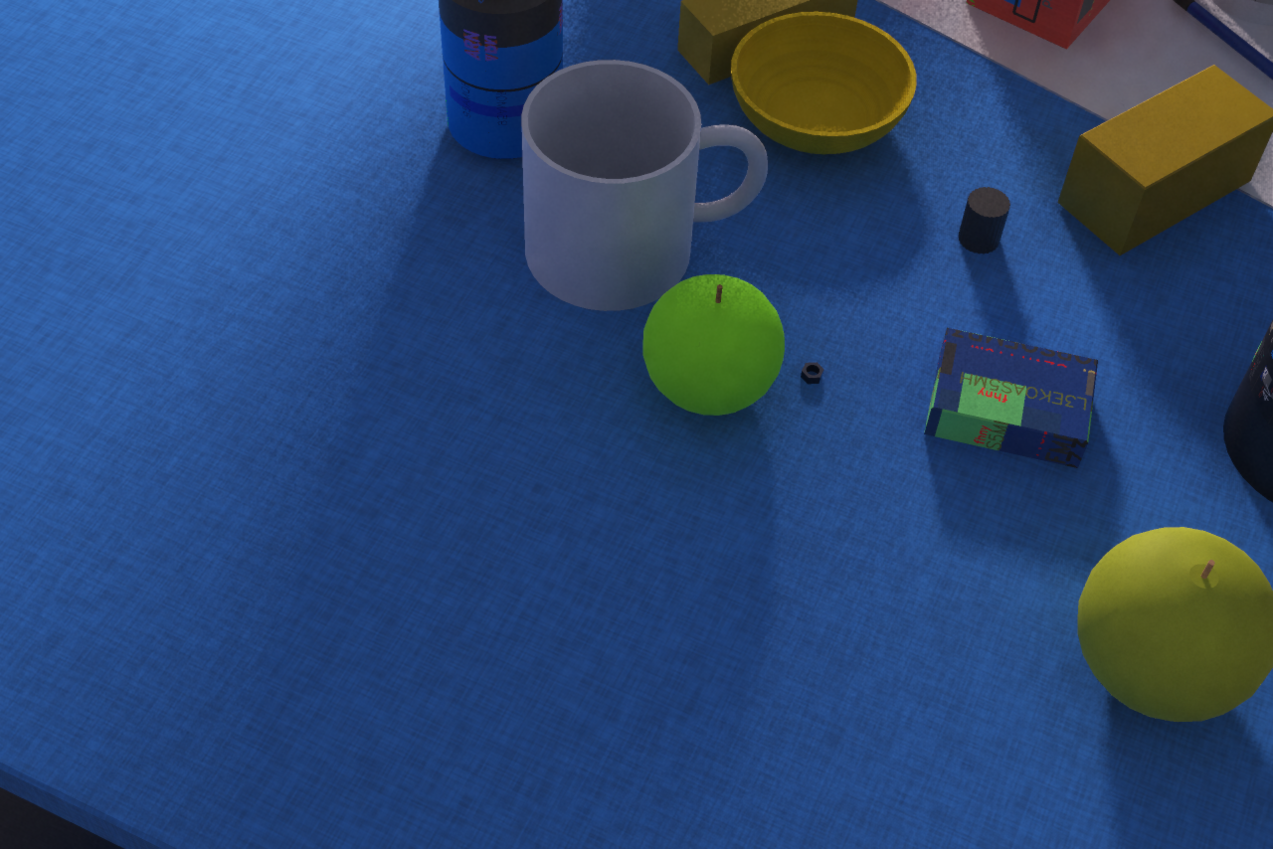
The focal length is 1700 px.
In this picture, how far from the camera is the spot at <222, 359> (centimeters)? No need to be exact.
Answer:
Approx. 83 centimeters
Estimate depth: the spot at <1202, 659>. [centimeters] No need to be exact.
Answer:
Approx. 67 centimeters
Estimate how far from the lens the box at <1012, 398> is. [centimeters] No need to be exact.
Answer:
Approx. 80 centimeters
